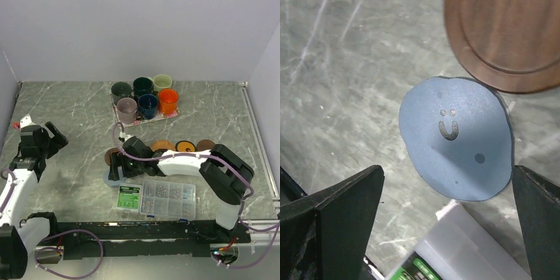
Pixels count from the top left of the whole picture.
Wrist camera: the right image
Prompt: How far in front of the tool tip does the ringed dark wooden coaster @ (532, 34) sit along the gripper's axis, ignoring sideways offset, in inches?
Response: 1.5 inches

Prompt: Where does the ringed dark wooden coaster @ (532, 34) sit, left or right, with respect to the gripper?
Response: right

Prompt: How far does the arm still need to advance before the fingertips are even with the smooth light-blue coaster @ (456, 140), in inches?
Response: 0.9 inches

